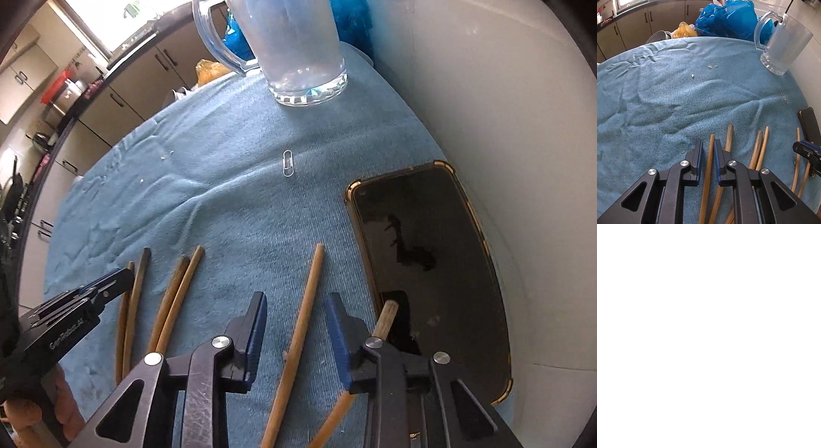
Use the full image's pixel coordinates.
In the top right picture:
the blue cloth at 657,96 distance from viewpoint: 14.5 cm
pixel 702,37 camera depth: 22.7 cm
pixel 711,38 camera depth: 23.2 cm
